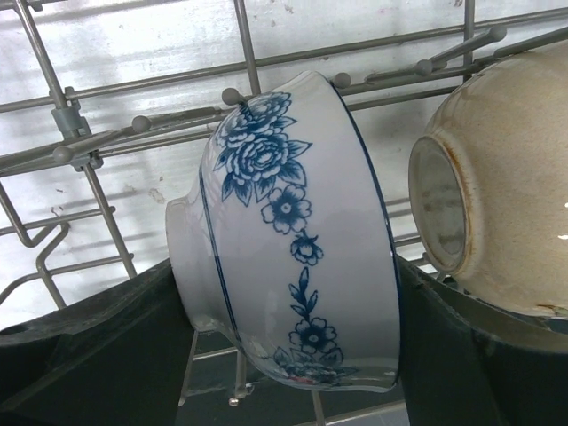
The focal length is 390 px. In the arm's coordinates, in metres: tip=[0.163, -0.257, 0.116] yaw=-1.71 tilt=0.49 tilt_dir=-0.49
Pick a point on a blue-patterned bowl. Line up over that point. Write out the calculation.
Blue-patterned bowl: at (294, 222)
Where the gripper would land: (290, 261)
Error right in the image ~ -0.005 m
Error up in the image ~ 0.036 m
Image right, in the arm's axes = (cos(yaw), sin(yaw)) = (cos(-1.71), sin(-1.71)) = (-0.139, -0.990)
Image up, in the arm's axes = (-sin(yaw), cos(yaw)) = (0.990, -0.139)
Move = error right * image right + error up * image up = -0.005 * (-0.139, -0.990) + 0.036 * (0.990, -0.139) = (0.036, 0.000) m
Target = tip + move = (0.163, -0.257) + (0.036, 0.000) = (0.199, -0.257) m
Length of the move = sqrt(0.036**2 + 0.000**2) = 0.036 m
Lined up already (within 0.02 m)? 0.036 >= 0.02, so no
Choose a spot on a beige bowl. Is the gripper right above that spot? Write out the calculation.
Beige bowl: at (551, 168)
Where the gripper would land: (290, 261)
Error right in the image ~ 0.077 m
Error up in the image ~ 0.042 m
Image right, in the arm's axes = (cos(yaw), sin(yaw)) = (cos(-1.71), sin(-1.71)) = (-0.139, -0.990)
Image up, in the arm's axes = (-sin(yaw), cos(yaw)) = (0.990, -0.139)
Move = error right * image right + error up * image up = 0.077 * (-0.139, -0.990) + 0.042 * (0.990, -0.139) = (0.031, -0.082) m
Target = tip + move = (0.163, -0.257) + (0.031, -0.082) = (0.194, -0.339) m
Length of the move = sqrt(0.031**2 + (-0.082)**2) = 0.088 m
Lined up (within 0.02 m)? 0.088 >= 0.02, so no
